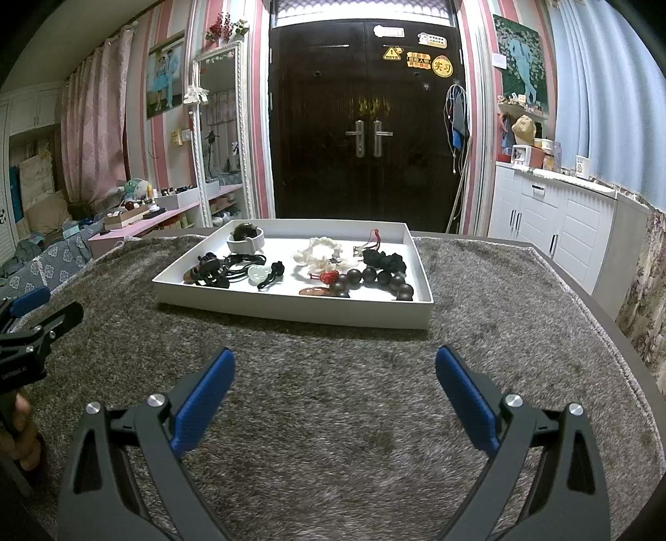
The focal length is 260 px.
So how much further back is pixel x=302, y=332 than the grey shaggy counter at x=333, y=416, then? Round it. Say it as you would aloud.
three inches

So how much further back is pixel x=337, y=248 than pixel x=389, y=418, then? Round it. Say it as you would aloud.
eight inches

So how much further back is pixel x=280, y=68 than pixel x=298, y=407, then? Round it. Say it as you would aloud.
forty-nine inches

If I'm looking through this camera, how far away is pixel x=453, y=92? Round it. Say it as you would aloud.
fifty-two inches

